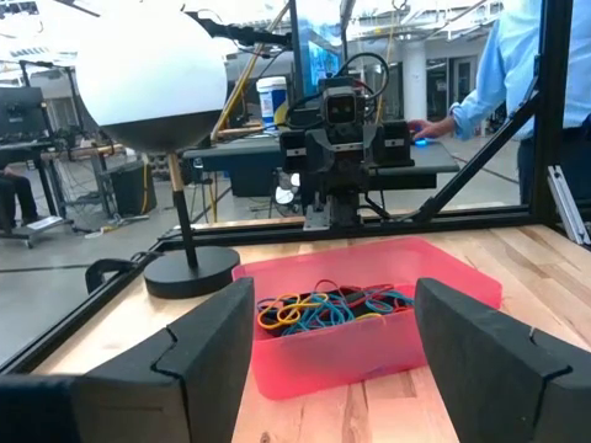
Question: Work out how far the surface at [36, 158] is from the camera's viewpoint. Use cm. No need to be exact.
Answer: I'd say 374 centimetres.

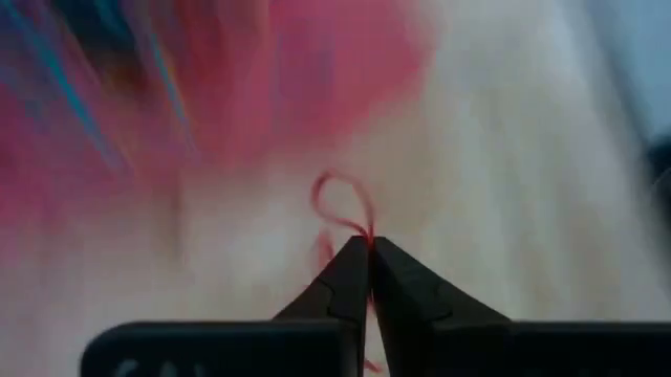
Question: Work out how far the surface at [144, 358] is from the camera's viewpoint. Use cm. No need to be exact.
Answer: I'd say 4 centimetres.

